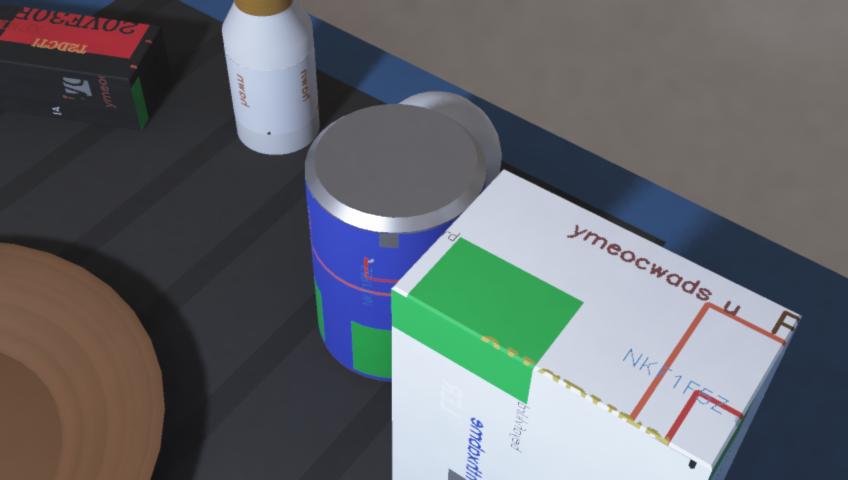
Distance of pixel (756, 291) from the lens? (Unit: inches) -> 20.6 inches.
How far does pixel (230, 121) sit from the can at (381, 217)? (Unit: inches) -> 8.9 inches.
Give an estimate of the distance between pixel (491, 139) and pixel (70, 0). (Unit: inches) -> 12.6 inches.
Seen from the camera, which is farther off, pixel (70, 0) or the can at (381, 217)? -> Pixel (70, 0).
the camera and pixel (512, 446) less than 7 inches apart? Yes or no? -> No.
Compare the depth of pixel (389, 223) and pixel (491, 139); which is closer to the camera? -> Pixel (389, 223).
Between pixel (756, 291) and pixel (512, 446), how far is it? (Unit: inches) -> 9.6 inches.
Could you tell me how far apart pixel (704, 67) and pixel (389, 223) really are? (Unit: inches) -> 67.9 inches.
